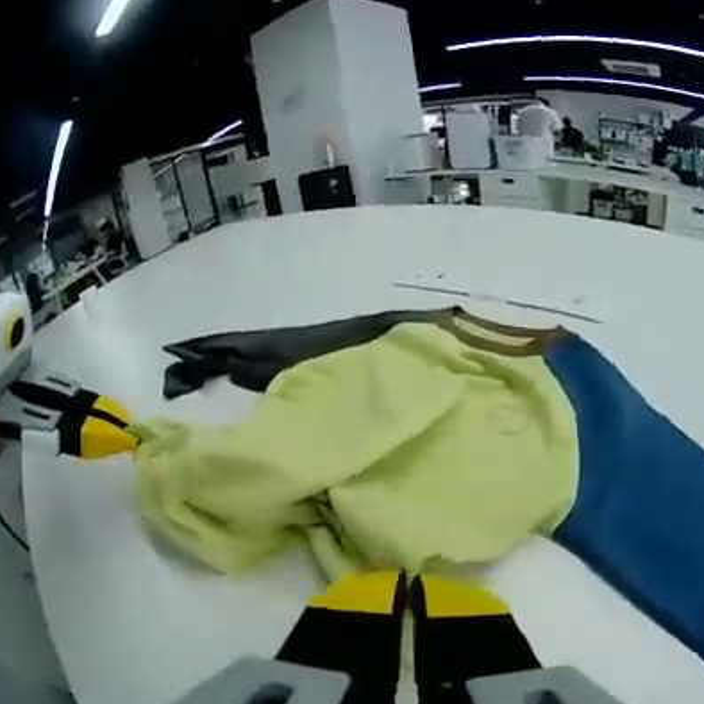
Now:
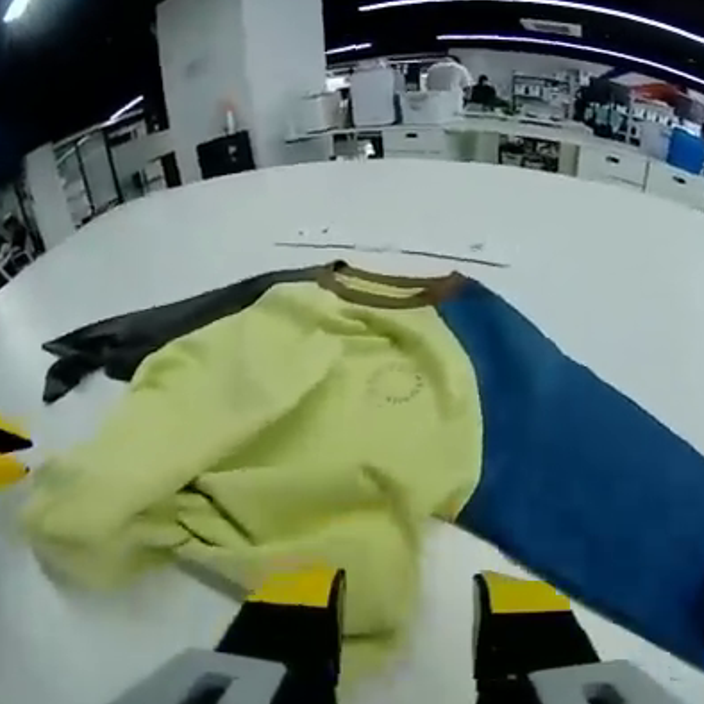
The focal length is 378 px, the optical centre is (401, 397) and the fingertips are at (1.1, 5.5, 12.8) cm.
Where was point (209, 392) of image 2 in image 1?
[342, 410]
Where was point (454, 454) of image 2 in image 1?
[555, 481]
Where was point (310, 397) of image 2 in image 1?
[435, 425]
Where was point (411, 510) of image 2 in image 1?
[515, 526]
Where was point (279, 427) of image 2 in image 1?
[407, 447]
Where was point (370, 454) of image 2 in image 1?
[484, 476]
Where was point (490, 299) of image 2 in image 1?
[589, 352]
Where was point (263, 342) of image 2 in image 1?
[393, 373]
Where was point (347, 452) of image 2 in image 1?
[465, 473]
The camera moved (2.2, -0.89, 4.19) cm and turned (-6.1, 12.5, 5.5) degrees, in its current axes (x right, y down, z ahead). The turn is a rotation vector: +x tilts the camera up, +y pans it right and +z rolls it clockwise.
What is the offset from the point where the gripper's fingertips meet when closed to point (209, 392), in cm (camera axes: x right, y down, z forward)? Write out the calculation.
In image 1: (342, 410)
Lens distortion: too large to triangulate
Depth by eye ≈ 23.8 cm
Right of the camera ≈ -13.3 cm
Down from the camera ≈ -0.4 cm
Offset = (right, down, depth) - fingertips = (-13.3, -0.4, 23.8) - (1.1, 5.5, 12.8) = (-14.4, -5.9, 11.0) cm
If I closed now, would that point be between the fingertips? no
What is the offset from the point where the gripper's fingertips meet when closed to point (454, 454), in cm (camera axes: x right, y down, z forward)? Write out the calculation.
In image 1: (555, 481)
Lens distortion: too large to triangulate
Depth by eye ≈ 19.5 cm
Right of the camera = (x - centre x) · depth / focal length = (454 - 401) · 19.5 / 378 = 2.7 cm
Down from the camera = (y - centre y) · depth / focal length = (454 - 397) · 19.5 / 378 = 2.9 cm
Offset = (right, down, depth) - fingertips = (2.7, 2.9, 19.5) - (1.1, 5.5, 12.8) = (1.6, -2.6, 6.7) cm
If I closed now, would that point be between the fingertips? no
